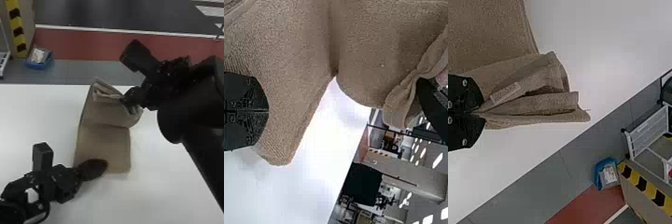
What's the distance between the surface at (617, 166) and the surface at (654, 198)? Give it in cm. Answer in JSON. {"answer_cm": 46.5}
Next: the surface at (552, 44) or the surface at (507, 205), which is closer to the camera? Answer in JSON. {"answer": "surface at (552, 44)"}
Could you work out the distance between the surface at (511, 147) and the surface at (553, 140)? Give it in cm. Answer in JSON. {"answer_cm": 10.1}
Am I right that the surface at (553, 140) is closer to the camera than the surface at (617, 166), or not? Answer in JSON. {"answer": true}
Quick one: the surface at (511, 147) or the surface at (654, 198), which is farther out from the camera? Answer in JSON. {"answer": "surface at (654, 198)"}
